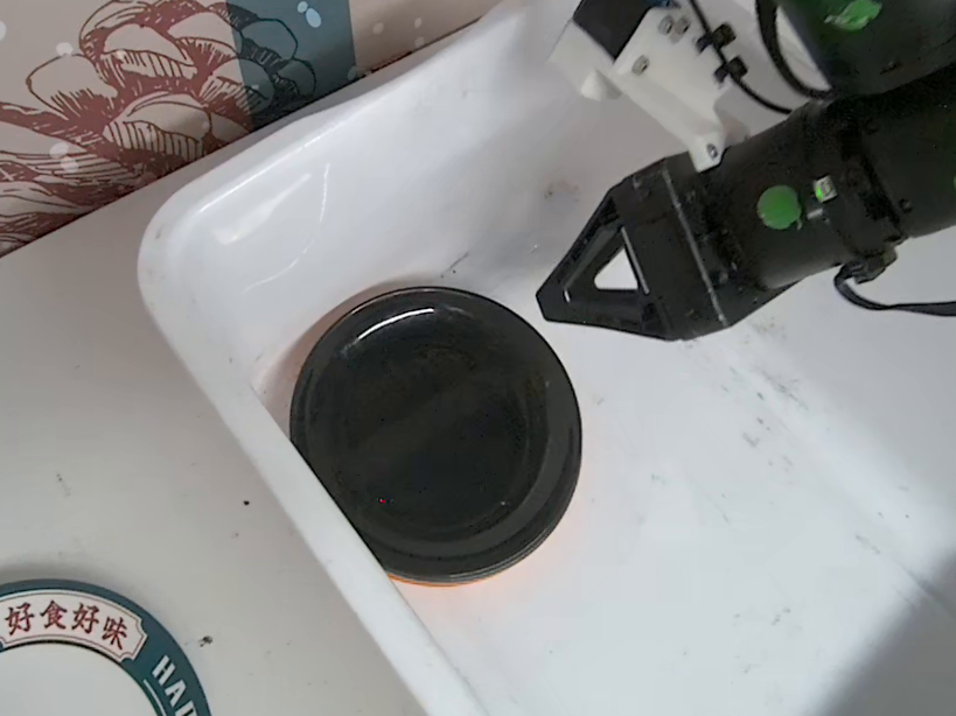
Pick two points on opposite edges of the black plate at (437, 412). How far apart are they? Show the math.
True size ≈ 15.0 cm
Edges: (358, 306), (532, 549)
Size in the image = sqrt((532 - 358)^2 + (549 - 306)^2) = 299 px
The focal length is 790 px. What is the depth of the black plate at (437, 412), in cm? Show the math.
Distance = focal length * true size / size in the image = 790 * 15.0 / 299 = 39.6 cm
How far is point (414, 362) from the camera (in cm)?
43.3
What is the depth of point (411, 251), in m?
0.466
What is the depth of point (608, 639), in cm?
38.7
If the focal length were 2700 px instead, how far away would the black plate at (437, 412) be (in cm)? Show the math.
Distance = focal length * true size / size in the image = 2700 * 15.0 / 299 = 135.5 cm
